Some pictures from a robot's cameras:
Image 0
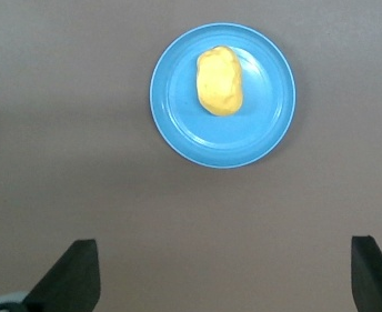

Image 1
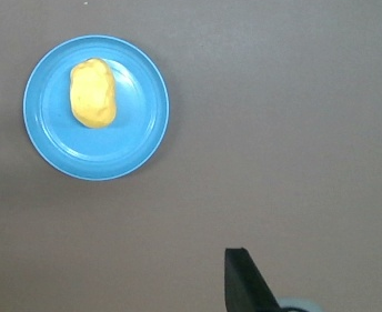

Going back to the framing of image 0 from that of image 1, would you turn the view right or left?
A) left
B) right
A

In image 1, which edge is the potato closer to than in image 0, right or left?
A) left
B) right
A

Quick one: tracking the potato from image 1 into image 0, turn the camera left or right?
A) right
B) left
A

